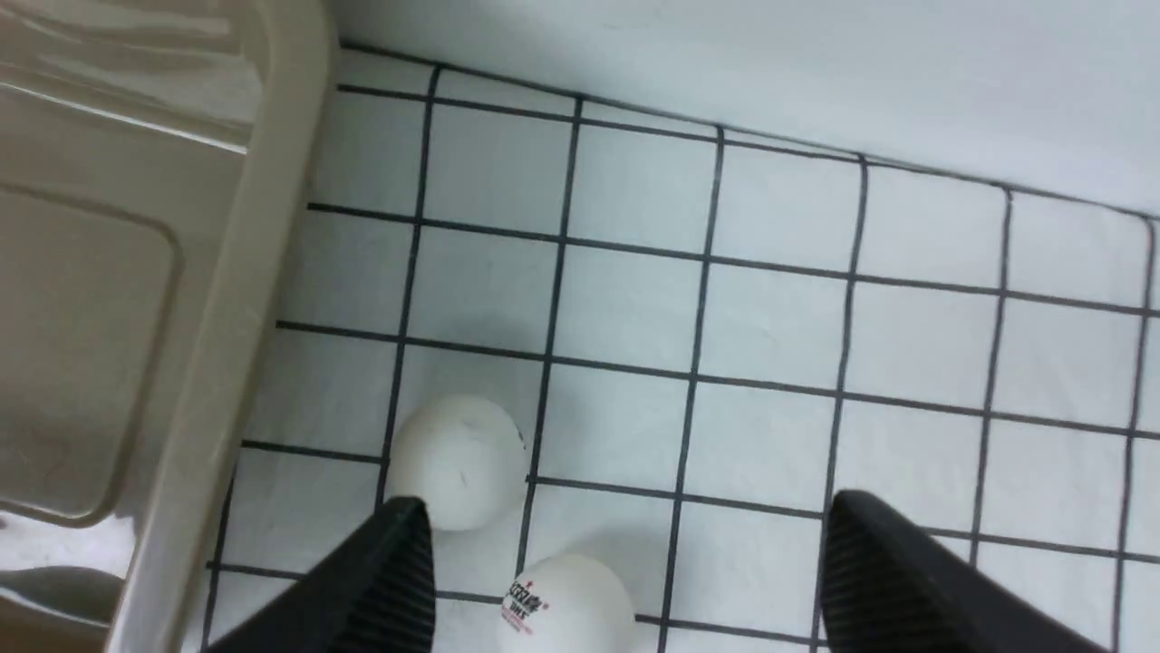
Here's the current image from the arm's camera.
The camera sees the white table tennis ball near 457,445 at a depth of 22.9 centimeters.
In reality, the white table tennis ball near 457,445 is 3.9 centimeters wide.
